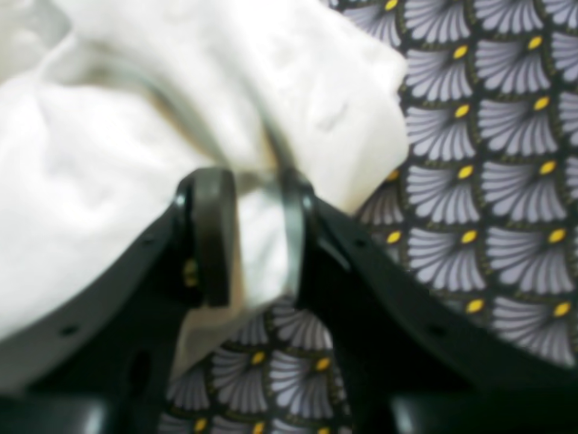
The depth of the point at [448, 345] is 2.2 inches.
The z-distance from the camera to the point at [379, 312] is 2.6 inches.
The range from the camera to the point at [513, 213] is 5.4 inches.
The z-distance from the camera to the point at [248, 329] is 5.7 inches.
